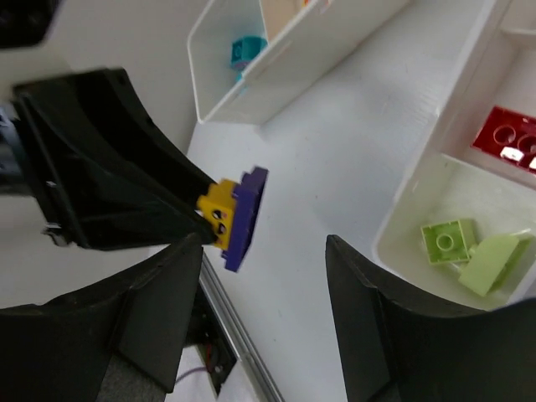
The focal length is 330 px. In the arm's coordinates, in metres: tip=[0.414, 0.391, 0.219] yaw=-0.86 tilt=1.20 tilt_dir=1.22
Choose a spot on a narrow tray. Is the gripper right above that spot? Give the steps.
Narrow tray: pixel (419, 176)
Where the gripper would land: (441, 234)
Offset right in the picture ≈ 0.000 m
Offset up in the picture ≈ 0.044 m
Picture right, in the arm's axes = (cos(yaw), sin(yaw)) = (cos(-0.86), sin(-0.86)) = (0.652, -0.758)
Picture up, in the arm's axes = (-sin(yaw), cos(yaw)) = (0.758, 0.652)
Move = offset right × picture right + offset up × picture up = 0.000 × (0.652, -0.758) + 0.044 × (0.758, 0.652) = (0.033, 0.029) m
Target = tip + move = (0.414, 0.391) + (0.033, 0.029) = (0.447, 0.420) m
Length of the move = √(0.033² + 0.029²) = 0.044 m
Lined up (within 0.02 m)? 0.044 ≥ 0.02, so no
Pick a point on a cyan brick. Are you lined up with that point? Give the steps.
Cyan brick: pixel (247, 48)
Where the gripper would land: (441, 234)
Offset right in the picture ≈ -0.232 m
Offset up in the picture ≈ 0.244 m
Picture right, in the arm's axes = (cos(yaw), sin(yaw)) = (cos(-0.86), sin(-0.86)) = (0.652, -0.758)
Picture up, in the arm's axes = (-sin(yaw), cos(yaw)) = (0.758, 0.652)
Move = offset right × picture right + offset up × picture up = -0.232 × (0.652, -0.758) + 0.244 × (0.758, 0.652) = (0.034, 0.335) m
Target = tip + move = (0.414, 0.391) + (0.034, 0.335) = (0.448, 0.726) m
Length of the move = √(0.034² + 0.335²) = 0.337 m
Lined up (within 0.02 m)? 0.337 ≥ 0.02, so no
